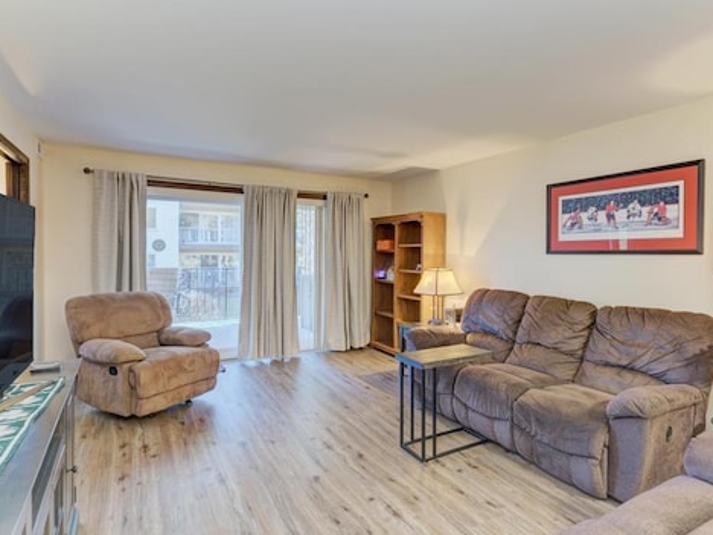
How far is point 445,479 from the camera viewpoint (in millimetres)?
2565

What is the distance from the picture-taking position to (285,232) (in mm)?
5302

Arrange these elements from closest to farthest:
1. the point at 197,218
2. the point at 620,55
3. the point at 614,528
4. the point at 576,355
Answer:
the point at 614,528, the point at 620,55, the point at 576,355, the point at 197,218

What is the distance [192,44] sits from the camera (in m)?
2.20

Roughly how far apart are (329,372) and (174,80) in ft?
10.6

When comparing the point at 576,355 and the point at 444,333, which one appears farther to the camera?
the point at 444,333

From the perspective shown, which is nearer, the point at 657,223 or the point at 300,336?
the point at 657,223

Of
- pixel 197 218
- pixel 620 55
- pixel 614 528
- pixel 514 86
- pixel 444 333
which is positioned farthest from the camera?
pixel 197 218

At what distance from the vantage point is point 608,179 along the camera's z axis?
333 cm

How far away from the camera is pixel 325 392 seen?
163 inches

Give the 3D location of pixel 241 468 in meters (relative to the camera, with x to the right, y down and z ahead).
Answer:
(-0.70, 1.23, 2.74)

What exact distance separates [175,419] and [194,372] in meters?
0.38

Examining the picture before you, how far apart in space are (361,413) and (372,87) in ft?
8.11

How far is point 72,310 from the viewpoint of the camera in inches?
147

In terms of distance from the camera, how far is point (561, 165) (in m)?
3.72

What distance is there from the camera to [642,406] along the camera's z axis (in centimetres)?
212

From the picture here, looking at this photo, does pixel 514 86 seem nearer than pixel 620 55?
No

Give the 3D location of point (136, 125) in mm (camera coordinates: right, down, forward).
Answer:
(-1751, -1137, 3593)

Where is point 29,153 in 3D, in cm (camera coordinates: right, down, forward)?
(-271, -95, 379)

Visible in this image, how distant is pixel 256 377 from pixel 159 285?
58.6 inches

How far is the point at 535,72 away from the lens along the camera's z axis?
2.40 metres

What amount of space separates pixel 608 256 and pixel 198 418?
11.5 ft

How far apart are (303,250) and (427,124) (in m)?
2.77
